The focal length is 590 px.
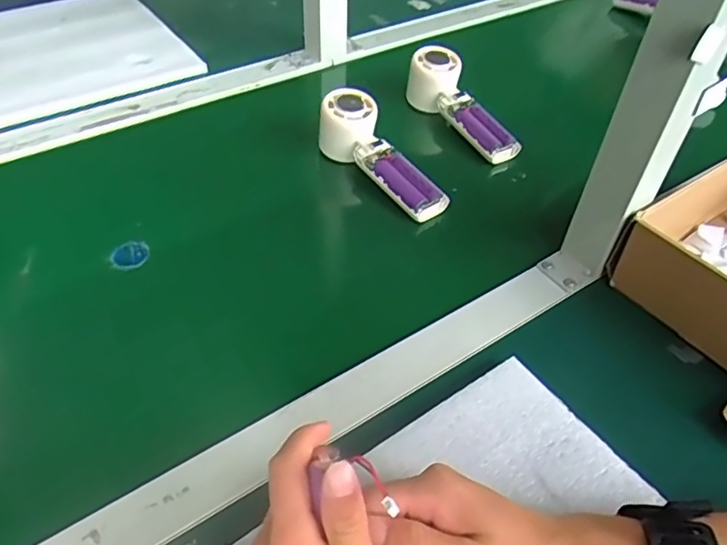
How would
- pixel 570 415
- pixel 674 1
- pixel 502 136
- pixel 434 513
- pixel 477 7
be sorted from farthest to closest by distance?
pixel 477 7 → pixel 502 136 → pixel 570 415 → pixel 674 1 → pixel 434 513

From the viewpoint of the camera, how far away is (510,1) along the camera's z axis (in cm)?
93.8

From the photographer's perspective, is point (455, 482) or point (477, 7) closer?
point (455, 482)

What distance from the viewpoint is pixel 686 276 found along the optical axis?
43.6 cm

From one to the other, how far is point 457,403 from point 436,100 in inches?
15.14

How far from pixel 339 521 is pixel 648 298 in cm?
33.1

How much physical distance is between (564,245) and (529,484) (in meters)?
0.23

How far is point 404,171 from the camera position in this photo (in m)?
0.57

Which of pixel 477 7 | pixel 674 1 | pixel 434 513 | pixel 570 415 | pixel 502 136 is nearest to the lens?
pixel 434 513

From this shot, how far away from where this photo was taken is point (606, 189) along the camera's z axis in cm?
46.6

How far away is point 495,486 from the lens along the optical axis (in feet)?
1.23

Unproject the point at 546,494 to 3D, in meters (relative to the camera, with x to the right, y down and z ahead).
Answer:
(0.114, 0.139, 0.369)

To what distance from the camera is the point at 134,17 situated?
0.79 meters

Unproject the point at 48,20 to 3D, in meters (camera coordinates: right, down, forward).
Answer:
(-0.418, -0.334, 0.786)

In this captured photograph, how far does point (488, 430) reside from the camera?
1.293ft

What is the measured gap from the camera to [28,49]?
0.74 meters

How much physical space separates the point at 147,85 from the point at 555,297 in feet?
1.69

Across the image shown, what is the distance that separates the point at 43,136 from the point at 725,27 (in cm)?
61.7

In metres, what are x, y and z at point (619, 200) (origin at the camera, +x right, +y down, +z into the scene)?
(0.199, -0.056, 0.460)

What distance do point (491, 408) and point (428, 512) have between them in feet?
0.42

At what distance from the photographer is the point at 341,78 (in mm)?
780

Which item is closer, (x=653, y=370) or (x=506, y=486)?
(x=506, y=486)

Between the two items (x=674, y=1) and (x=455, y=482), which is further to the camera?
(x=674, y=1)
